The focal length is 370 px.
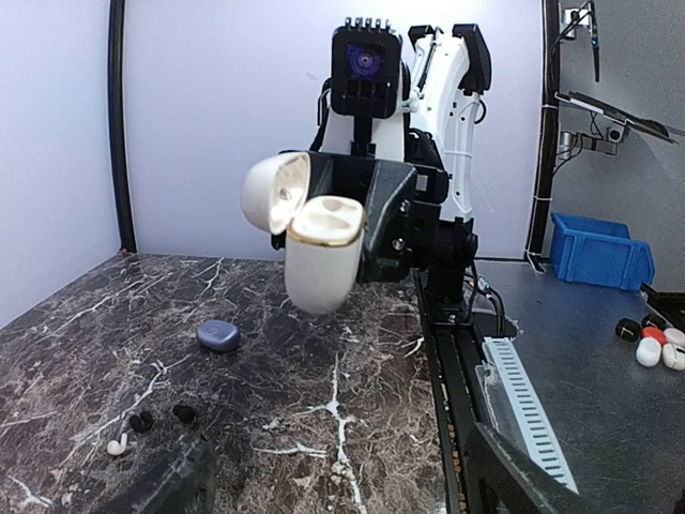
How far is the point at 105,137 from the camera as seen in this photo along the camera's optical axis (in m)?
0.763

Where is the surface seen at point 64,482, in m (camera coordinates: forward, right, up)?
(0.235, -0.253, -0.210)

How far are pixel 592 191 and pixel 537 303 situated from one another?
0.485 meters

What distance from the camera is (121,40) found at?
0.705 meters

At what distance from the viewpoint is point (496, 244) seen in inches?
31.02

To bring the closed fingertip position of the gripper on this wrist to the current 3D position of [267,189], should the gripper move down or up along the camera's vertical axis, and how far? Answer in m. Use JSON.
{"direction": "up", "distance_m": 0.074}

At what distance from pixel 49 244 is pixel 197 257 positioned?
0.341 m

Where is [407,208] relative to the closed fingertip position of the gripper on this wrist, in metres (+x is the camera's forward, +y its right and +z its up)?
(0.097, 0.036, 0.080)

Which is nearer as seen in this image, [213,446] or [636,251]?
[213,446]

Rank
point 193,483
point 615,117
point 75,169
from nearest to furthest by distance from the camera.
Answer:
point 193,483 < point 615,117 < point 75,169

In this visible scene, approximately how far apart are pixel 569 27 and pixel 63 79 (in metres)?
1.077

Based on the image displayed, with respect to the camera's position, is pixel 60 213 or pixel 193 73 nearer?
pixel 60 213

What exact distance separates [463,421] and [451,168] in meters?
0.335

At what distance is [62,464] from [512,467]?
0.393m

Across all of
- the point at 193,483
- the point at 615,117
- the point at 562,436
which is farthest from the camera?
the point at 615,117

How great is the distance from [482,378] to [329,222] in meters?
0.378

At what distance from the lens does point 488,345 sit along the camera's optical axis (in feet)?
1.557

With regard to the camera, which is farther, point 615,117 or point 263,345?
point 615,117

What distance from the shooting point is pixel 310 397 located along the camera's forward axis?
38.8cm

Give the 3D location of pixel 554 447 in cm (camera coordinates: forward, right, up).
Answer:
(29.1, 22.4, -19.0)

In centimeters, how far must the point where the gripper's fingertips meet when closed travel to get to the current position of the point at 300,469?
24.6

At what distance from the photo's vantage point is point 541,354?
0.443 m

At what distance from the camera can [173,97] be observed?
2.480 feet

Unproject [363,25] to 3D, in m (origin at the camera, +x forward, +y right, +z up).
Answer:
(0.161, 0.015, 0.119)

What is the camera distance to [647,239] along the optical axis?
844mm

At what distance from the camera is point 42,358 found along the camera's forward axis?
1.324 feet

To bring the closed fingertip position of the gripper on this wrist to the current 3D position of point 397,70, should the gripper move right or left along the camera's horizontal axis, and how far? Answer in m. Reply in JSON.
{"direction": "right", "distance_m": 0.030}
